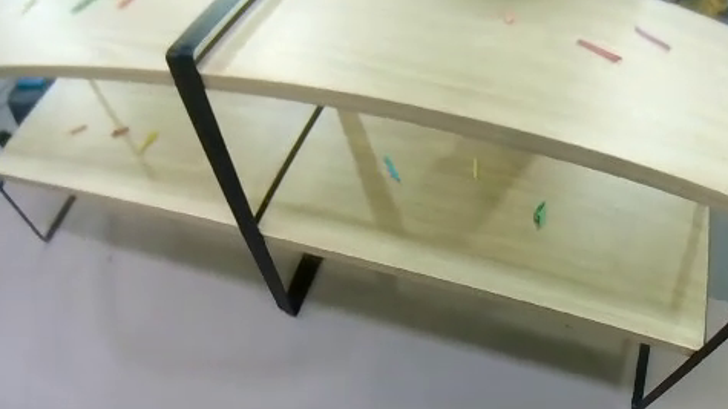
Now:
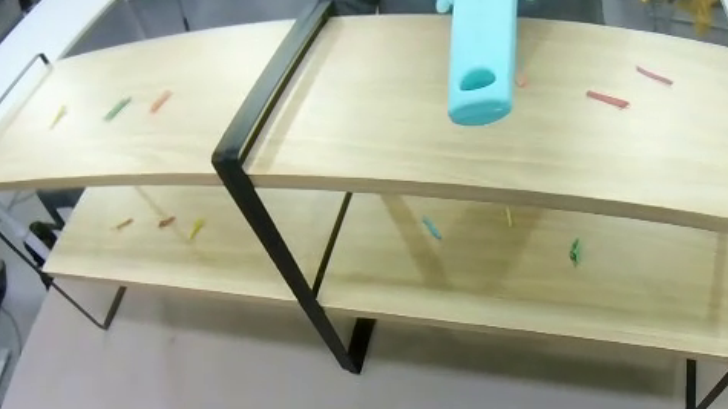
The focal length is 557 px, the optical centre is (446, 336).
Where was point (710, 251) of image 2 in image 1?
[681, 237]
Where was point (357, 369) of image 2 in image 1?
[294, 311]
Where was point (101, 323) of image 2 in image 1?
[43, 235]
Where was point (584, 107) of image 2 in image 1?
[574, 55]
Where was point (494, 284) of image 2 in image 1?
[449, 235]
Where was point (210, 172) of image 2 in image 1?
[163, 69]
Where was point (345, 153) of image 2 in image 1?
[309, 64]
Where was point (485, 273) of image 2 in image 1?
[441, 223]
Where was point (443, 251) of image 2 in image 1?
[401, 195]
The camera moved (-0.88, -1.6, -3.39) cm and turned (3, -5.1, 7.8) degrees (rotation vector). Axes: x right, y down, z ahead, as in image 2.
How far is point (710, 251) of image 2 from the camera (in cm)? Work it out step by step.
In image 1: (681, 237)
Lens distortion: too large to triangulate
Depth by eye ~ 49.4 cm
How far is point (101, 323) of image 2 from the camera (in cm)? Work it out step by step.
In image 1: (43, 235)
Lens distortion: too large to triangulate
Depth by eye ~ 72.5 cm
